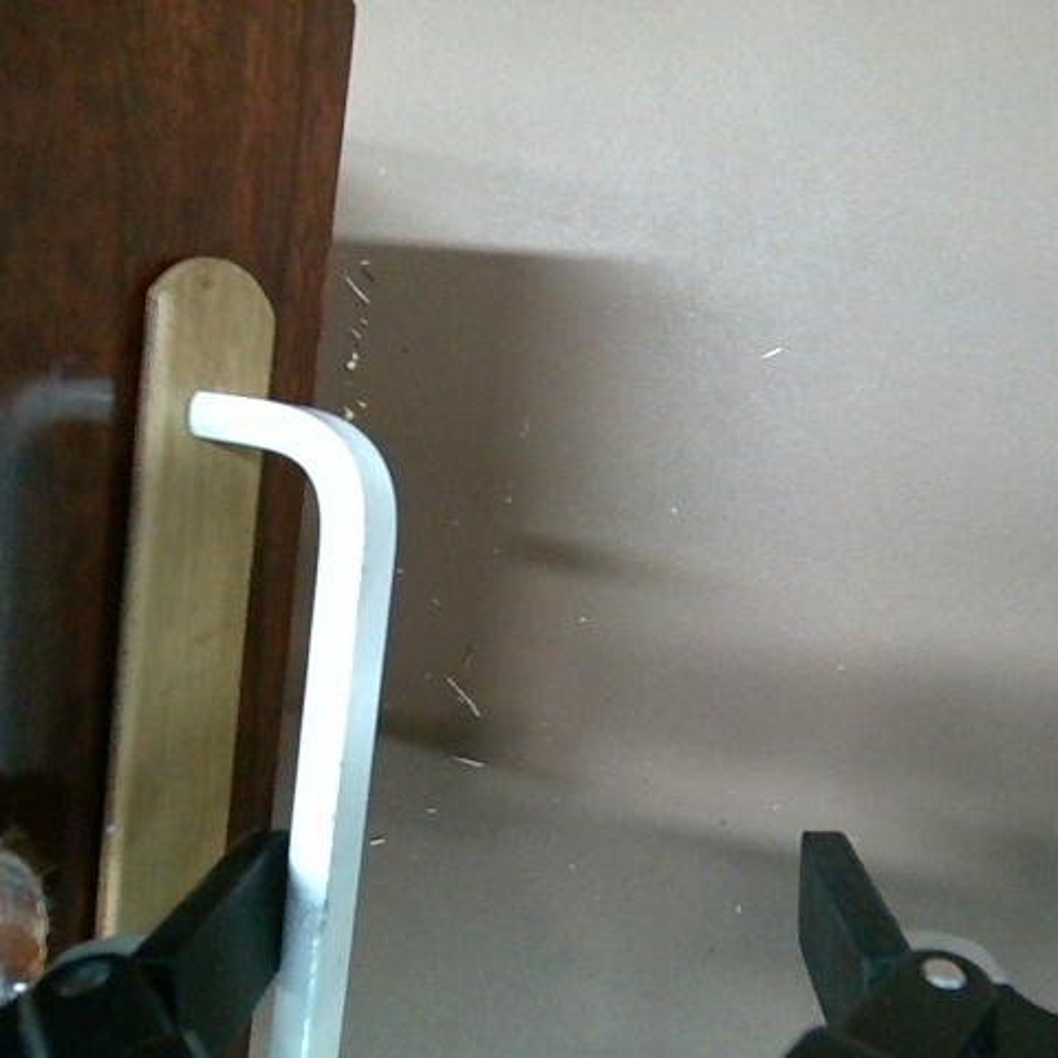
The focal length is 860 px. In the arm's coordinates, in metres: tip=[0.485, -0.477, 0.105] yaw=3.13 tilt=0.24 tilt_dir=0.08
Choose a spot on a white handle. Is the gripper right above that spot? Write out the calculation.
White handle: at (327, 706)
Spot straight below the gripper: (660, 693)
Error right in the picture: about -0.025 m
Error up in the picture: about 0.040 m
Picture right, in the arm's axes = (cos(yaw), sin(yaw)) = (cos(3.13), sin(3.13)) = (-1.000, 0.012)
Picture up, in the arm's axes = (-sin(yaw), cos(yaw)) = (-0.012, -1.000)
Move = error right * picture right + error up * picture up = -0.025 * (-1.000, 0.012) + 0.040 * (-0.012, -1.000) = (0.025, -0.040) m
Goal = tip + move = (0.485, -0.477) + (0.025, -0.040) = (0.510, -0.517) m
Length of the move = sqrt(0.025^2 + (-0.040)^2) = 0.047 m
Lined up (within 0.02 m)? 0.047 >= 0.02, so no
